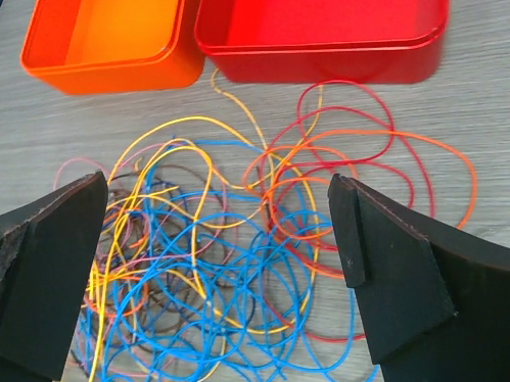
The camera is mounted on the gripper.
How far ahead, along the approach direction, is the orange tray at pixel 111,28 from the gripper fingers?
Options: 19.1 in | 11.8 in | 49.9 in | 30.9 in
11.8 in
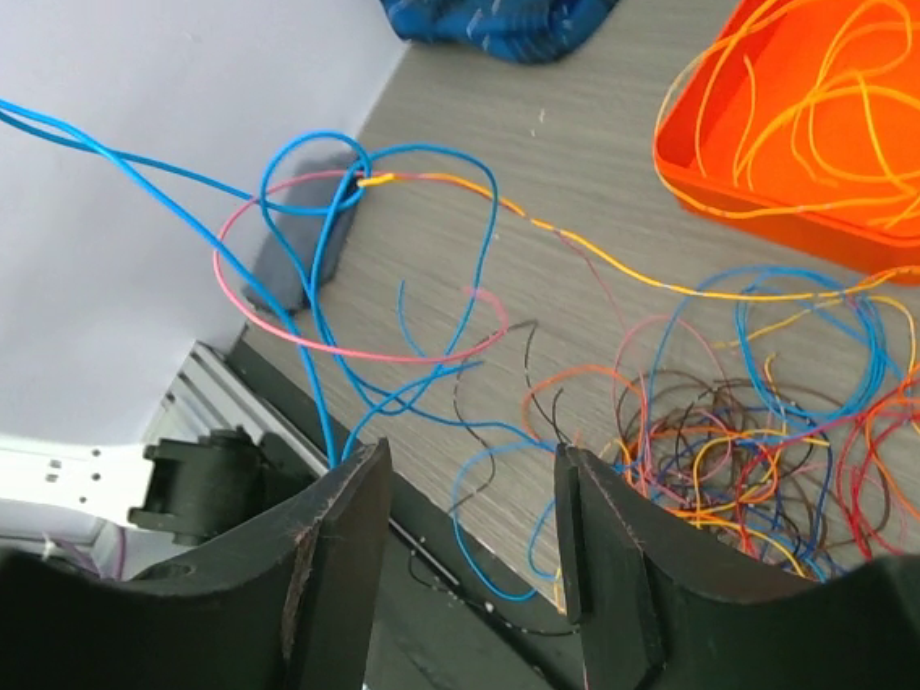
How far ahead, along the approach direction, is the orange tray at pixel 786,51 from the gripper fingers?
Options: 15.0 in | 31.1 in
15.0 in
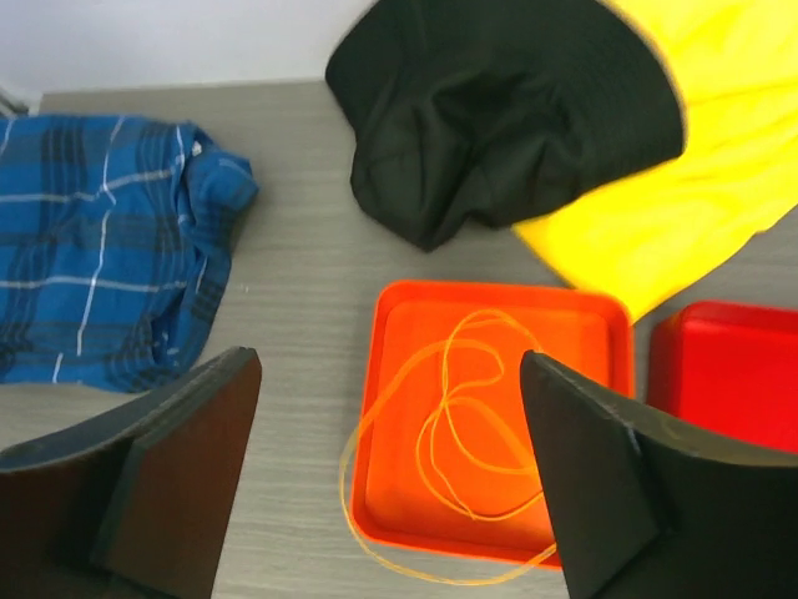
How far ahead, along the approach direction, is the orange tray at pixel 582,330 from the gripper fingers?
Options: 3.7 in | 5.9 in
5.9 in
